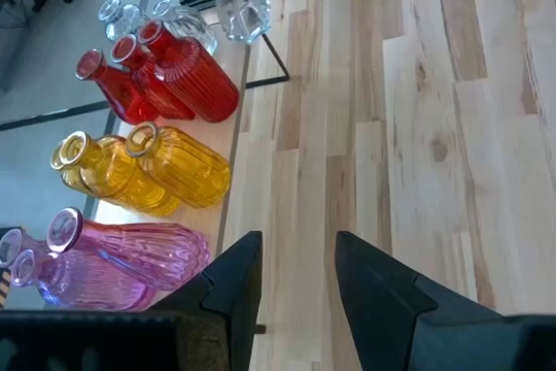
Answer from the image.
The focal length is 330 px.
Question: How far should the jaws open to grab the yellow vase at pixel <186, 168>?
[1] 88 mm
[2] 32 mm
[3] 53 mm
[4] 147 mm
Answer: 3

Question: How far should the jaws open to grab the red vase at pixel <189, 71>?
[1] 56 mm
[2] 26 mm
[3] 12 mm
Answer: 1

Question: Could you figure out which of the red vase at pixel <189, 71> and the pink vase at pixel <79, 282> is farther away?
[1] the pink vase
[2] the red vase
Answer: 2

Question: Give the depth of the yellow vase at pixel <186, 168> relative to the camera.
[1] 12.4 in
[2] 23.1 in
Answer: 1

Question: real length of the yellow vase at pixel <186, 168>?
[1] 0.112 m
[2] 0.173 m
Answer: 1

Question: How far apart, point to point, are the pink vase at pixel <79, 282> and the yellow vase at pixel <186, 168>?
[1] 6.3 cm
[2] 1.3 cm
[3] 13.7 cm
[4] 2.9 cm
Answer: 3

